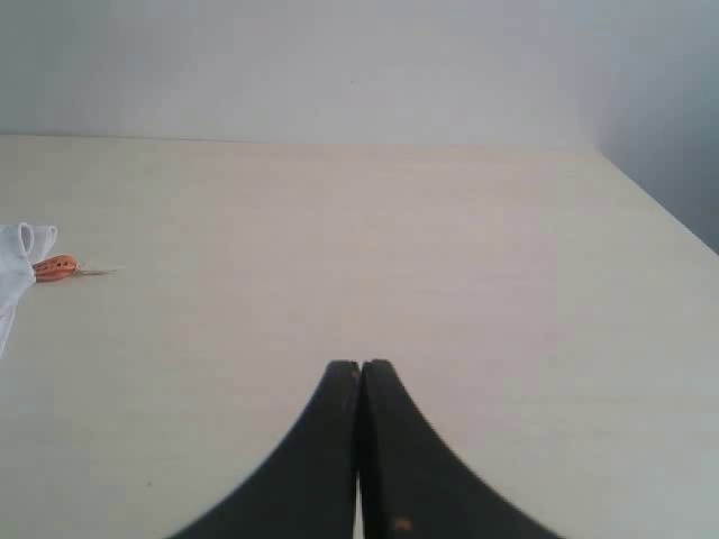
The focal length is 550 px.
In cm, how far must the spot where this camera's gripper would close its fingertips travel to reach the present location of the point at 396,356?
25.7

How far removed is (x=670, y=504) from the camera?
0.298 metres

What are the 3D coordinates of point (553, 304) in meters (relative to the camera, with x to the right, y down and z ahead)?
(0.152, 0.043, 0.431)

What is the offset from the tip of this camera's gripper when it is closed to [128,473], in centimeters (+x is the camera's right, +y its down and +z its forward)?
(-12.1, 8.3, 17.1)

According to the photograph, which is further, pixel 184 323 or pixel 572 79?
pixel 572 79

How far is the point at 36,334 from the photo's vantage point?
36.7 cm

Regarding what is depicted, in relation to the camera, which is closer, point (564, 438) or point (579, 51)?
point (564, 438)

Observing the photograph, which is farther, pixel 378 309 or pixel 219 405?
pixel 378 309

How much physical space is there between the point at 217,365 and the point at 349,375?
268mm

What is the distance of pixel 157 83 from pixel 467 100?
1.117 ft

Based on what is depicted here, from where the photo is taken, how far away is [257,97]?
0.611 meters

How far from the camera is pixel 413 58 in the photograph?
601mm

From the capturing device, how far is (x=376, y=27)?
578 millimetres

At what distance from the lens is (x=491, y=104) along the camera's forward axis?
0.639m

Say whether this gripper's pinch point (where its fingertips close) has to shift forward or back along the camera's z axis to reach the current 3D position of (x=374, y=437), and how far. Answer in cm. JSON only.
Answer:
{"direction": "back", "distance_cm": 3.4}

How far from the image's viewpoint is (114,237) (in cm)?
46.2

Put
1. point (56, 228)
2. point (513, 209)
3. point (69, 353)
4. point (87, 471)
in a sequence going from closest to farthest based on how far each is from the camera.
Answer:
point (87, 471)
point (69, 353)
point (56, 228)
point (513, 209)

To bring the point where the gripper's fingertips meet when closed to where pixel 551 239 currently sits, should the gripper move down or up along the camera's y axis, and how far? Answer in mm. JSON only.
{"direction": "up", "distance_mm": 42}

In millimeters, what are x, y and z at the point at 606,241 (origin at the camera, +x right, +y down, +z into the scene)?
(228, -7, 512)

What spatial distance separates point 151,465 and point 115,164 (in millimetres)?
365

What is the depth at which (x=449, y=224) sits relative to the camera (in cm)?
52.0

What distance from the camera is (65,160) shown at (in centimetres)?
56.9

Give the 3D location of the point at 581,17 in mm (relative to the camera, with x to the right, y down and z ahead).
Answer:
(235, -244, 588)

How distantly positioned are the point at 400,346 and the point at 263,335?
0.095m

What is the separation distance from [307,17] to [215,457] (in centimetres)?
43.8

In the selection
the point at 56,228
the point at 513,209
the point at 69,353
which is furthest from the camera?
the point at 513,209

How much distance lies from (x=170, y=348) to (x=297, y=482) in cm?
31.7
